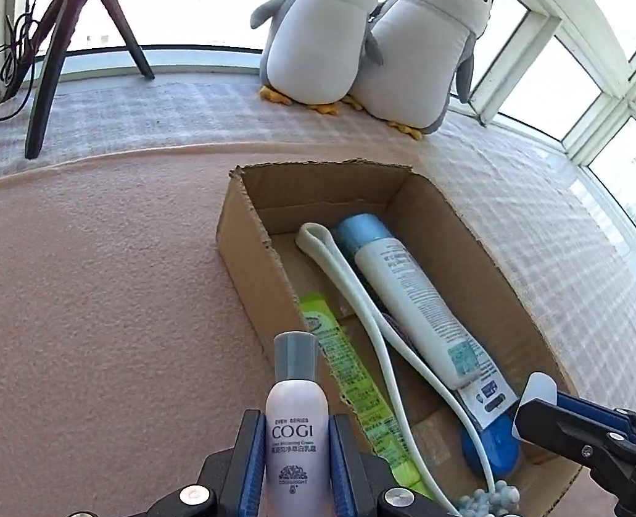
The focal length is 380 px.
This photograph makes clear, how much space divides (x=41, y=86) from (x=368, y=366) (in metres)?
0.35

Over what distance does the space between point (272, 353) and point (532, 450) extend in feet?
0.70

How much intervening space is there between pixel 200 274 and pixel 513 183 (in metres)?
0.60

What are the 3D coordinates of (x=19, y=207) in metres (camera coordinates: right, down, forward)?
(-0.220, -0.049, 0.219)

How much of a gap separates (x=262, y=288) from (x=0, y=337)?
16.0cm

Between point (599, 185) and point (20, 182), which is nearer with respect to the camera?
point (20, 182)

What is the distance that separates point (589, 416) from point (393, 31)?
19.26 inches

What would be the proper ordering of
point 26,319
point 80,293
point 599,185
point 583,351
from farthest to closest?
point 599,185 → point 583,351 → point 80,293 → point 26,319

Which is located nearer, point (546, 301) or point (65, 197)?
point (65, 197)

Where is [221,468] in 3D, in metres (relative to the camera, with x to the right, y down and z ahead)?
(-0.024, 0.052, 0.083)

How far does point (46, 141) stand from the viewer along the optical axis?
27.4cm

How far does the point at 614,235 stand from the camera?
861 millimetres

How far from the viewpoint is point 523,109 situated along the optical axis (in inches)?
36.56

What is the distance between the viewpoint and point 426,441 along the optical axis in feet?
0.69

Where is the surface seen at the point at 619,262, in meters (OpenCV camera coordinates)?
(0.737, -0.028, 0.717)

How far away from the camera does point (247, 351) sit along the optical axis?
0.22 m

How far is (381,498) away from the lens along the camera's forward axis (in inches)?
2.82

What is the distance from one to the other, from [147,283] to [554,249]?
22.43 inches

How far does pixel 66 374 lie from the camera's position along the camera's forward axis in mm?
165

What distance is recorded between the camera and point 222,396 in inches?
7.64

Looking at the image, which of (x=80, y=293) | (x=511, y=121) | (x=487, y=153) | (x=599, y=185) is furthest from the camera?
(x=599, y=185)

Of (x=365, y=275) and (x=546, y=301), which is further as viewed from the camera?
(x=546, y=301)

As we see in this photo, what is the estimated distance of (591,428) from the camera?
0.11m
